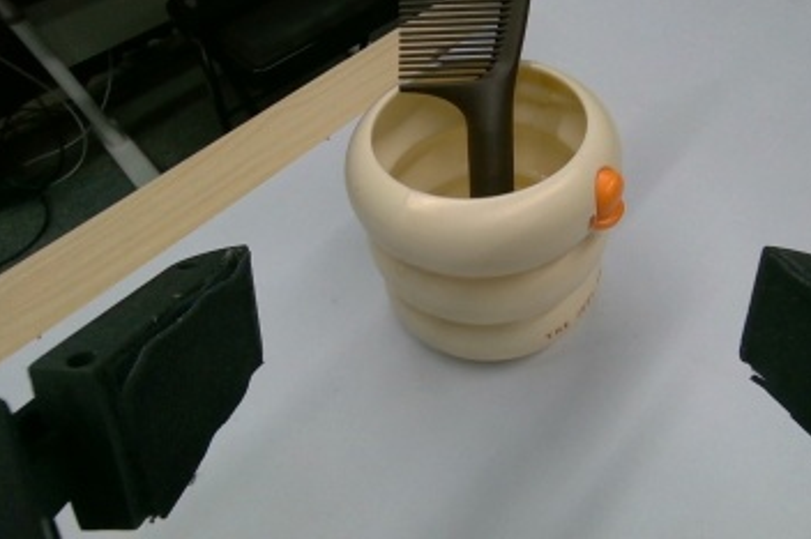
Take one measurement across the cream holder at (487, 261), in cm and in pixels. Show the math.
True size ≈ 8.7 cm
Opposite edges: (373, 241), (621, 189)
Size in pixels = sqrt((621 - 373)^2 + (241 - 189)^2) = 253 px
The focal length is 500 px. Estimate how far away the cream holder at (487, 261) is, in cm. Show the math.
Distance from the camera = focal length * true size / size in pixels = 500 * 8.7 / 253 = 17.2 cm
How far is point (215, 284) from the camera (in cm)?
8.0
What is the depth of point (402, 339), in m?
0.24
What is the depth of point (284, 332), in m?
0.25
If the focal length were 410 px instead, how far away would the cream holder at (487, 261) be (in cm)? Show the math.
Distance from the camera = focal length * true size / size in pixels = 410 * 8.7 / 253 = 14.1 cm
